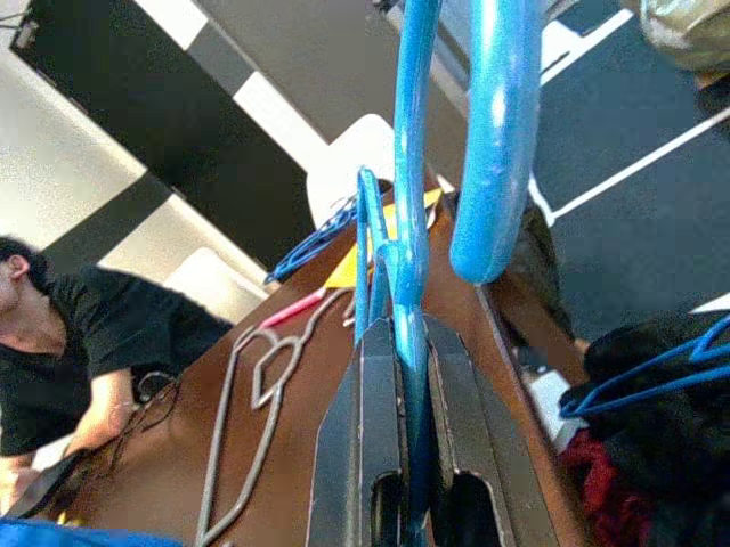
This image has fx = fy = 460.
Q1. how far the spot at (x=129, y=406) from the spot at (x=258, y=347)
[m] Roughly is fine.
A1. The segment joining the spot at (x=129, y=406) and the spot at (x=258, y=347) has a length of 0.43m.

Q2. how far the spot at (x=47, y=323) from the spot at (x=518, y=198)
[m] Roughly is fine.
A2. The segment joining the spot at (x=47, y=323) and the spot at (x=518, y=198) has a length of 1.12m.

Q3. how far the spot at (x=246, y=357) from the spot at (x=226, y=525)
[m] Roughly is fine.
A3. The segment joining the spot at (x=246, y=357) and the spot at (x=226, y=525) has a length of 0.26m.

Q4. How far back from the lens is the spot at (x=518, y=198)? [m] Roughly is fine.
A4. The distance between the lens and the spot at (x=518, y=198) is 0.06m.

